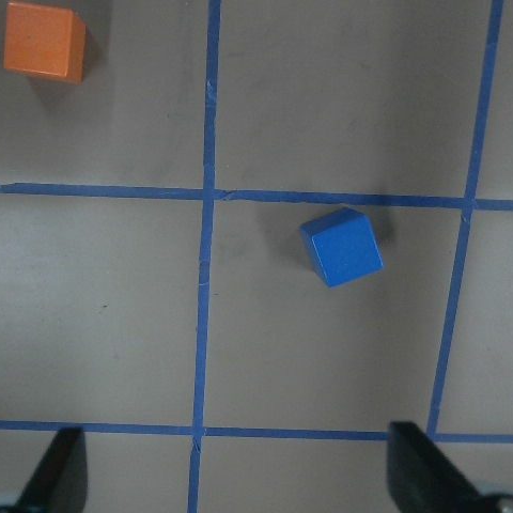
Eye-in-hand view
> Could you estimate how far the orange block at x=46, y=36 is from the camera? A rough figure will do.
15 inches
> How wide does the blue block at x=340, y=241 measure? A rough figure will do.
2 inches
